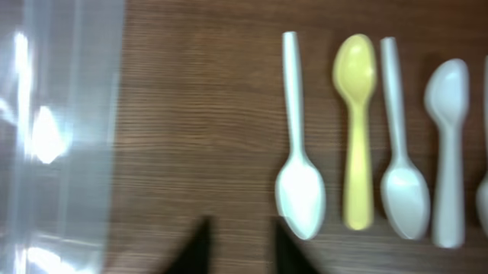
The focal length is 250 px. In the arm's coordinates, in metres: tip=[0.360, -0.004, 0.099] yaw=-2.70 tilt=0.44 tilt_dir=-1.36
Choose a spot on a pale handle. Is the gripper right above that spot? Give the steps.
Pale handle: at (447, 224)
Going straight down, the gripper lands at: (228, 177)
Gap right in the image ≈ 0.187 m
Gap up in the image ≈ -0.041 m
Image right, in the arm's axes = (cos(yaw), sin(yaw)) = (cos(-2.70), sin(-2.70)) = (-0.904, -0.427)
Image up, in the arm's axes = (-sin(yaw), cos(yaw)) = (0.427, -0.904)
Move = gap right * image right + gap up * image up = 0.187 * (-0.904, -0.427) + (-0.041) * (0.427, -0.904) = (-0.187, -0.043) m
Target = tip + move = (0.360, -0.004) + (-0.187, -0.043) = (0.173, -0.047) m
Length of the move = sqrt((-0.187)^2 + (-0.043)^2) = 0.192 m
Lined up (within 0.02 m)? 0.192 >= 0.02, so no
